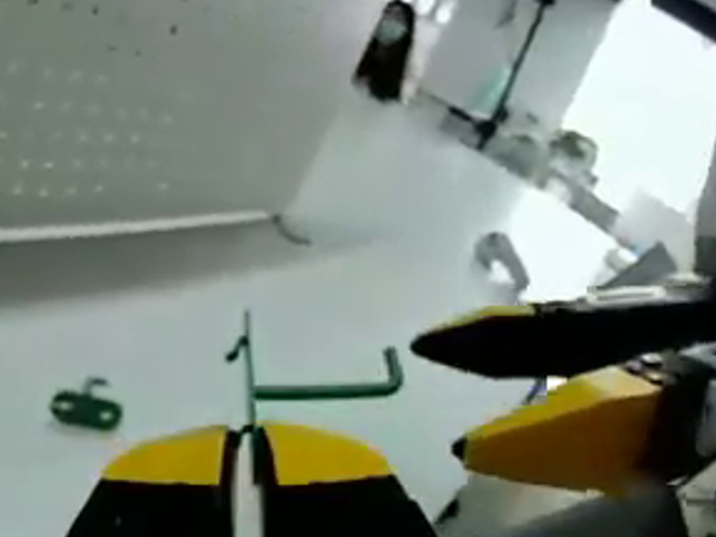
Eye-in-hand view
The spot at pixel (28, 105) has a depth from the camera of 31 centimeters.
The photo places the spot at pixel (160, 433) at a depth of 31 centimeters.
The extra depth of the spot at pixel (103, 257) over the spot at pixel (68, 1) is 14 centimeters.
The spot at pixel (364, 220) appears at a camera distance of 80 centimeters.
